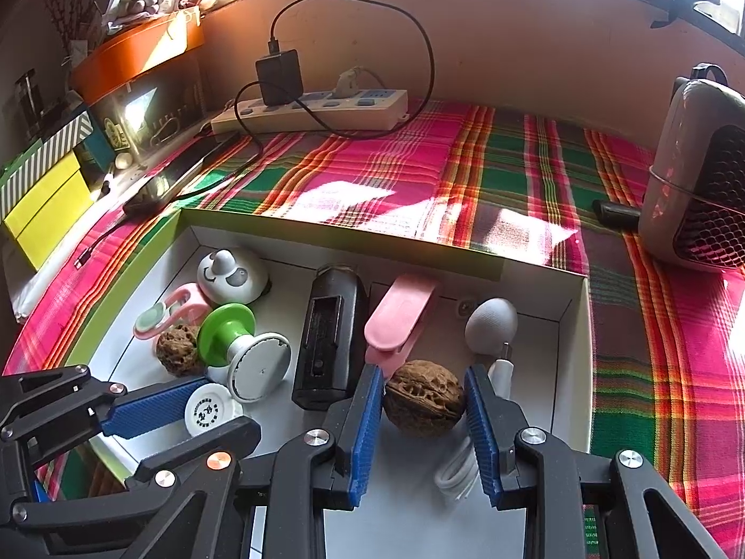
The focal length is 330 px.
**Question:** For the walnut seen at <424, 397>, is its width over 5 centimetres? (yes/no)
**Answer:** no

**Question:** hey which is further back, the small heater or the white round cap seen at <210, 404>
**Answer:** the small heater

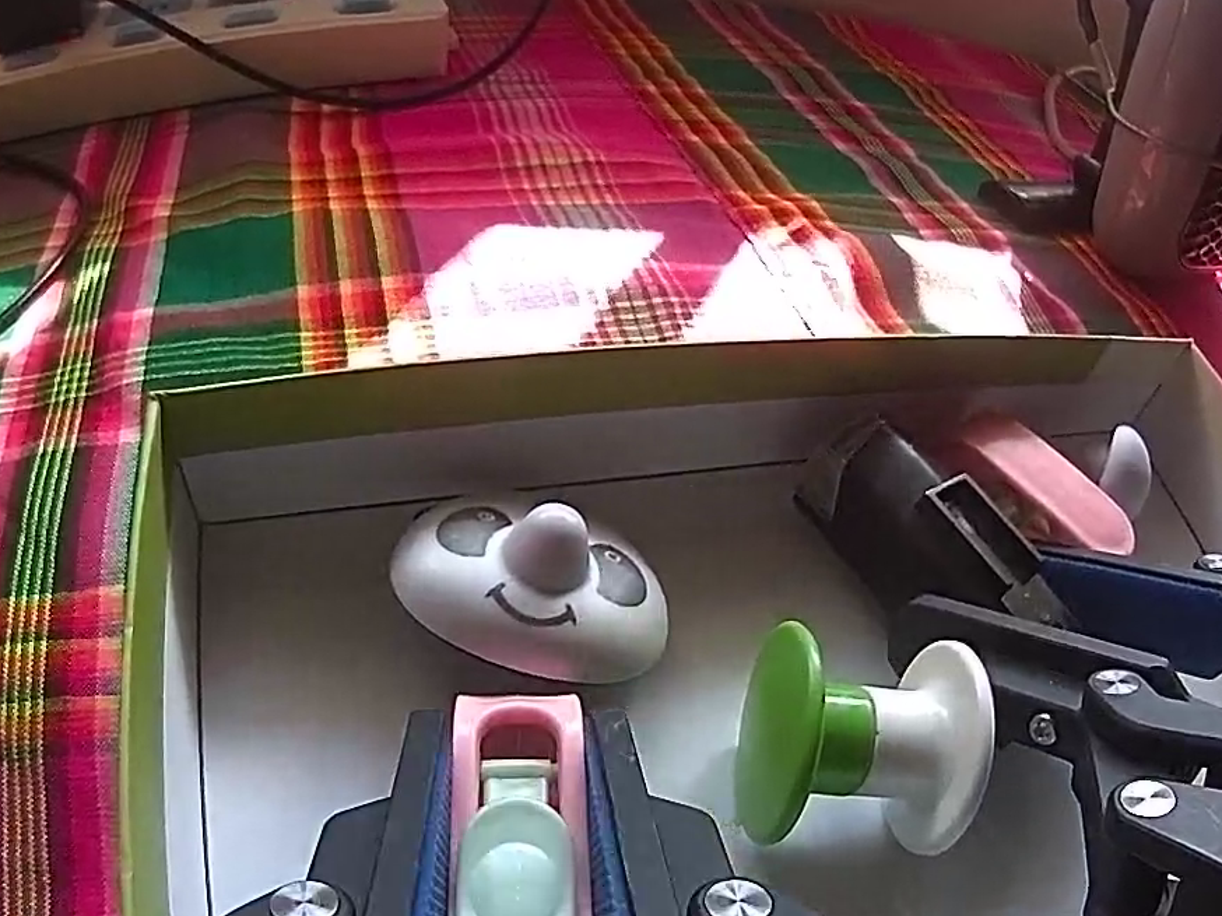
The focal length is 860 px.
**Question:** For the white oval panda-face toy, is its width over 5.6 centimetres? (yes/no)
**Answer:** no

**Question:** hey which is further back, the power strip or the white oval panda-face toy
**Answer:** the power strip

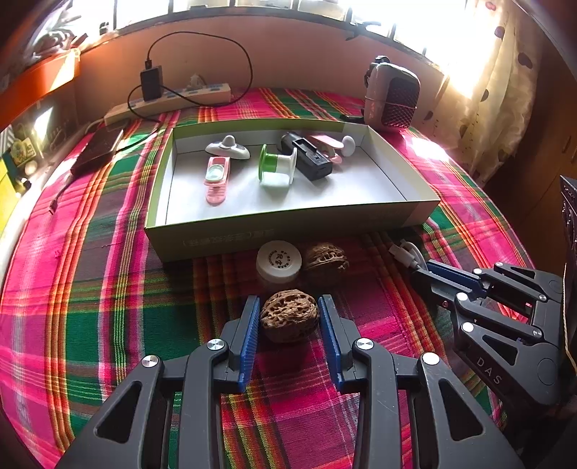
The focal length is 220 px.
**Question:** hey which is further back, the power strip or the cardboard box seen at <375, 191>
**Answer:** the power strip

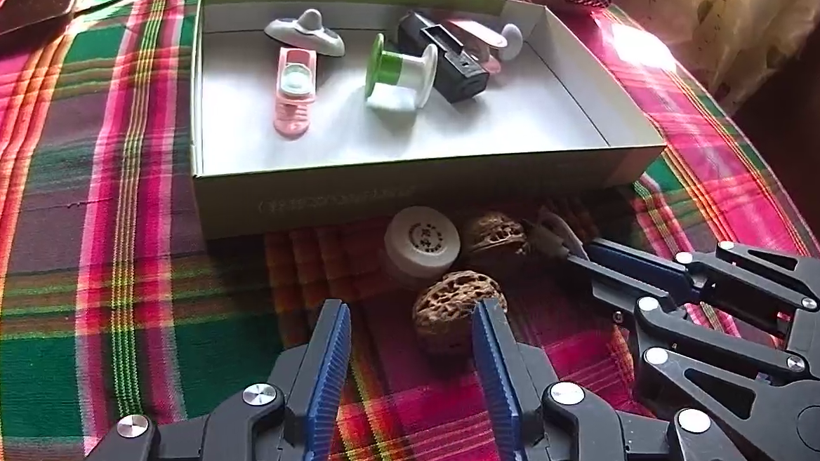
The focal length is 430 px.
**Question:** hey which is further back, the white round lid seen at <423, 245> or the cardboard box seen at <552, 125>
**Answer:** the cardboard box

